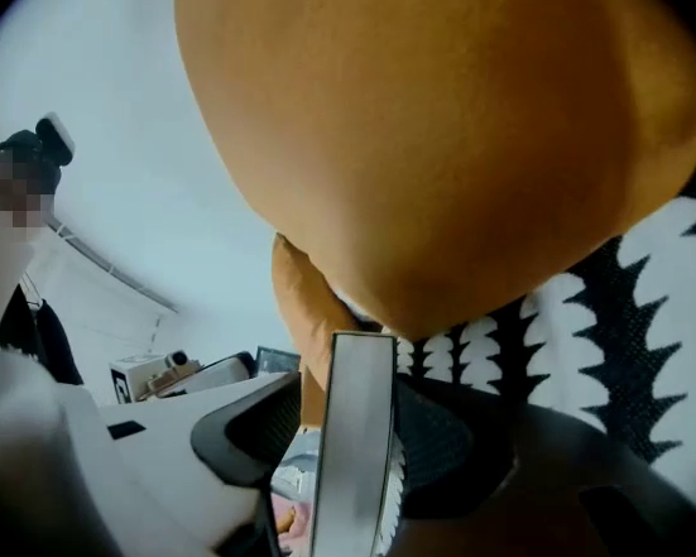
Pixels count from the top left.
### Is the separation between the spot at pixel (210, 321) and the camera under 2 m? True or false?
False

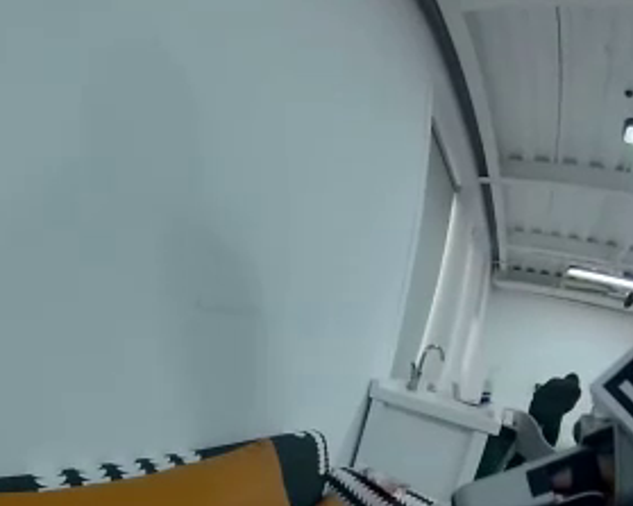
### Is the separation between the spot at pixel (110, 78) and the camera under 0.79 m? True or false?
True

